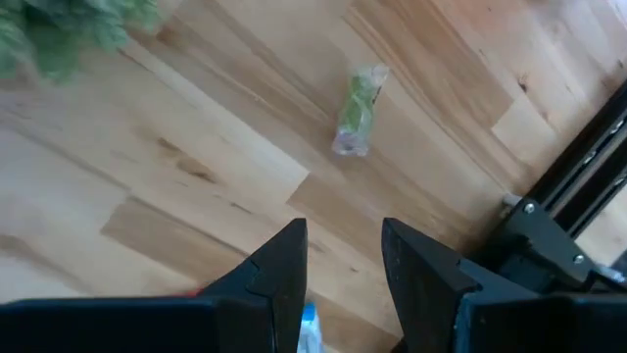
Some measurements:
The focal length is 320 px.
Input: How far away along the pointing direction is the spiky green plant from the gripper fingertips?
(A) 4.6 inches
(B) 6.6 inches
(C) 2.3 inches
(D) 3.3 inches
Output: (A)
Input: left/right + up/down from the gripper's centerline to the spiky green plant
(A) 7.0 inches to the left, 2.9 inches down
(B) 7.0 inches to the right, 2.9 inches up
(C) 7.0 inches to the left, 2.9 inches up
(D) 7.0 inches to the right, 2.9 inches down
Output: (C)
